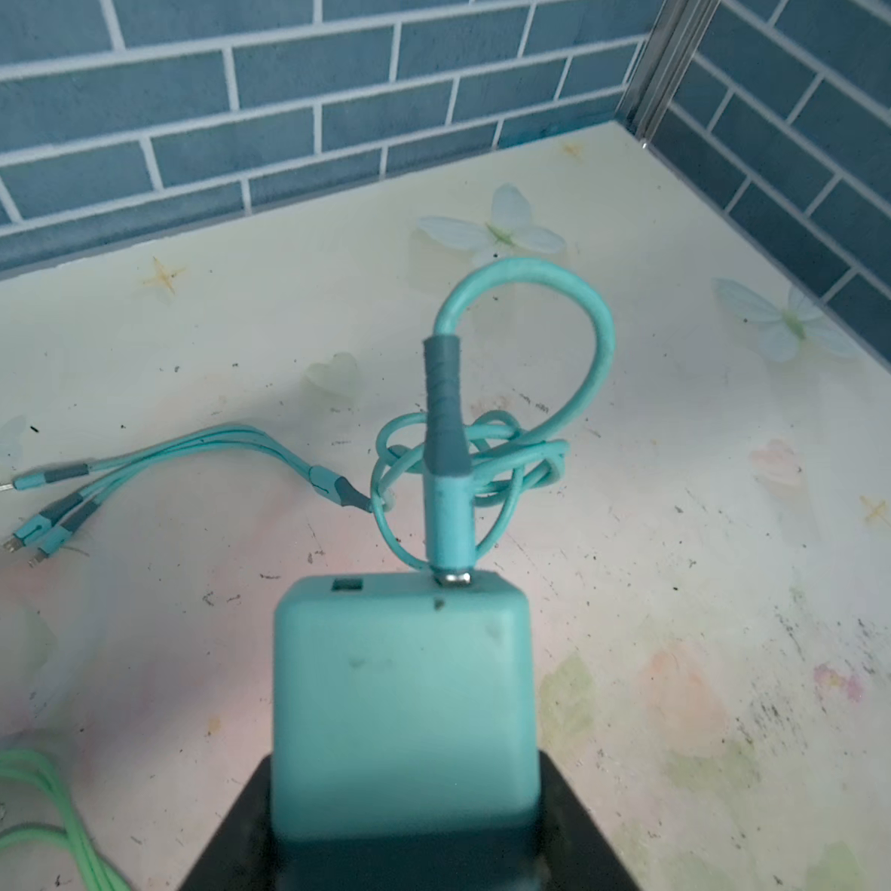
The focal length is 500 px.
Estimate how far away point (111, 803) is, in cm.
21.2
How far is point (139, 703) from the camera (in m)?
0.229
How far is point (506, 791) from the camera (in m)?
0.074
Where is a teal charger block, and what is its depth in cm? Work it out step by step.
Location: (402, 659)
Edge pixels: (274, 712), (533, 699)
Apparent size = √((533 - 274)² + (712 - 699)²) = 259 px
Real size ≈ 3.8 cm
Distance from the camera = focal length · real size / apparent size = 500 · 3.8 / 259 = 7.3 cm
